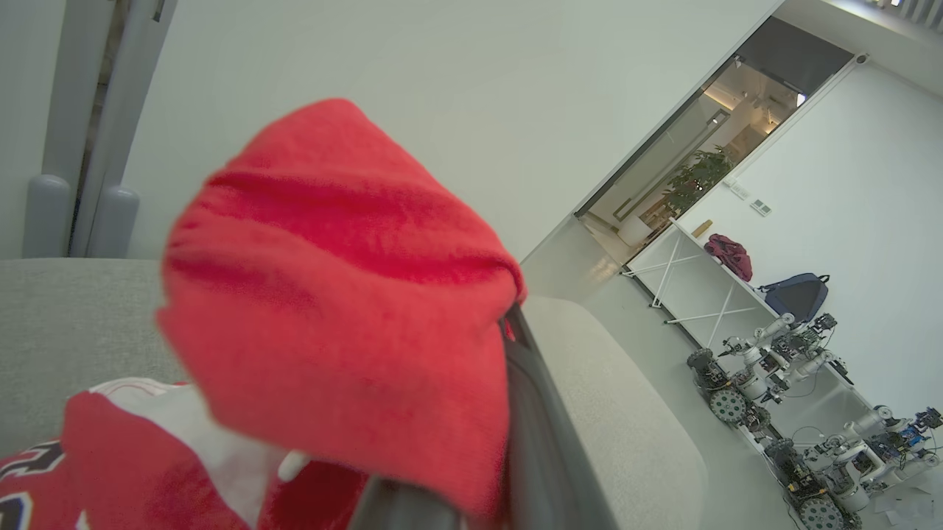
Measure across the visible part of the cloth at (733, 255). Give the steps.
True size ≈ 44.7 cm
Edge pixels: (710, 237), (752, 270)
Size in the image = √((752 - 710)² + (270 - 237)²) = 53 px
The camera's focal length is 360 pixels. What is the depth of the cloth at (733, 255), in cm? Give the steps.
Depth = focal length · true size / size in the image = 360 · 44.7 / 53 = 303.6 cm
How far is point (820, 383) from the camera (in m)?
2.65
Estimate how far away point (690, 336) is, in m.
3.42
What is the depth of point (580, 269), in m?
2.99
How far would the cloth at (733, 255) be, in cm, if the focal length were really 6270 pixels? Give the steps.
Depth = focal length · true size / size in the image = 6270 · 44.7 / 53 = 5288.1 cm
